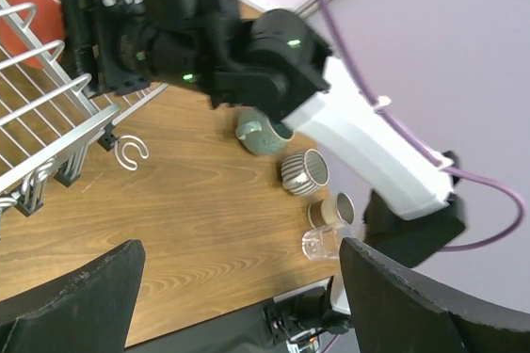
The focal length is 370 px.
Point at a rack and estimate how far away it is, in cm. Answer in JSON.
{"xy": [21, 125], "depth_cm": 43.8}
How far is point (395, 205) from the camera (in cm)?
37.8
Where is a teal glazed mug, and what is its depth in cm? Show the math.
Pixel: (262, 136)
Edges: (237, 121), (284, 148)
Apparent size = √((284 - 237)² + (148 - 121)²) = 54 px
Actual size ≈ 10.6 cm
Depth = focal length · actual size / apparent size = 370 · 10.6 / 54 = 72.6 cm
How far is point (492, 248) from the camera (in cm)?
78.4
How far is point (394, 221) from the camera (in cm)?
39.6
